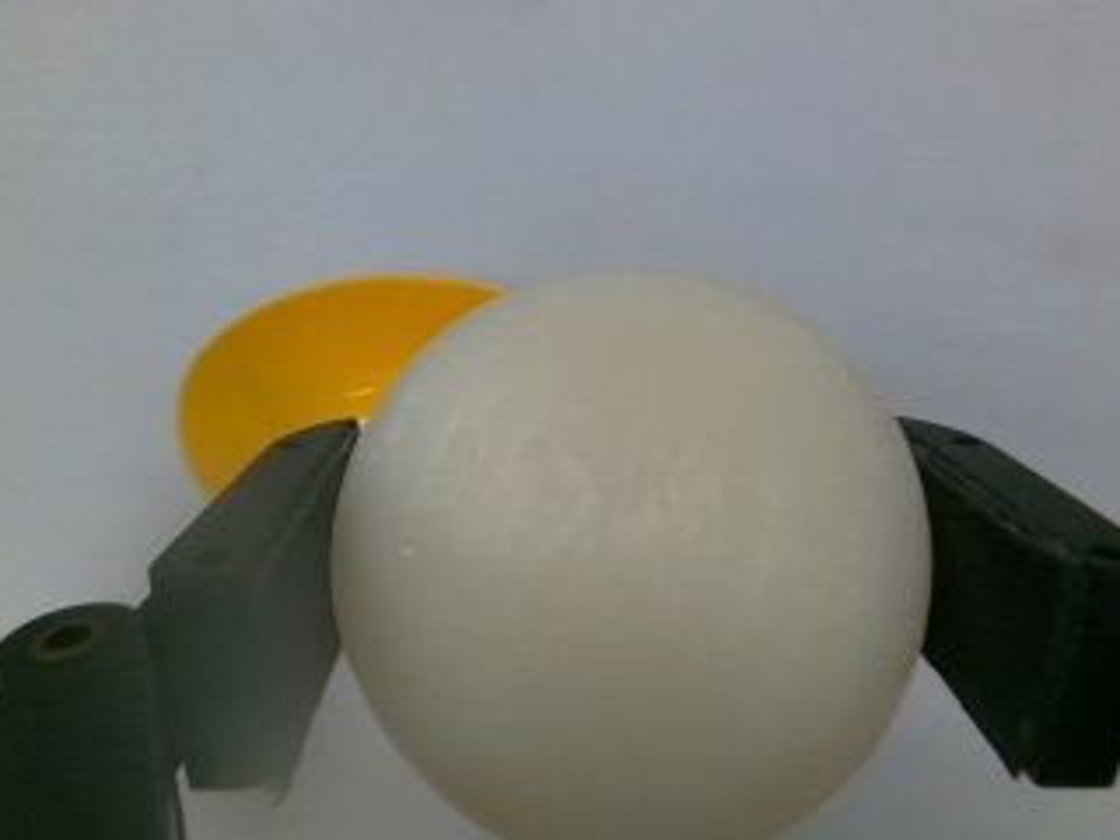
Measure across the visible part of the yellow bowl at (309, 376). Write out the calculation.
Actual size ≈ 7.6 cm
Opposite edges: (176, 431), (472, 280)
Apparent size = √((472 - 176)² + (431 - 280)²) = 332 px
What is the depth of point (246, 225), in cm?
27.9
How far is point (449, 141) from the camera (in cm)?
28.0
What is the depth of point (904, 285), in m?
0.222
